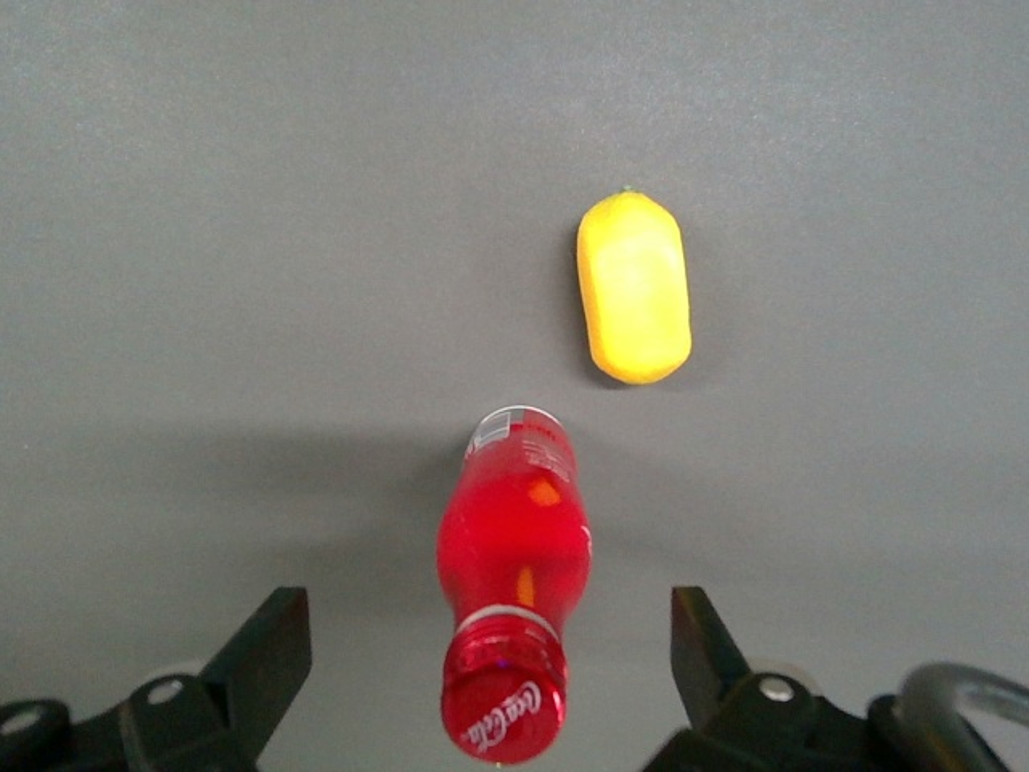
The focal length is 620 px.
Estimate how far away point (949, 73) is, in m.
0.276
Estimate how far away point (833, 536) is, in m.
0.318
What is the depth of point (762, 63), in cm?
27.5
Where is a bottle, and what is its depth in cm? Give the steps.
Location: (512, 550)
Edge pixels: (441, 584), (584, 584)
Size in the image = 584 - 441 = 143 px
True size ≈ 4.2 cm
Depth = focal length × true size / size in the image = 620 × 4.2 / 143 = 18.2 cm
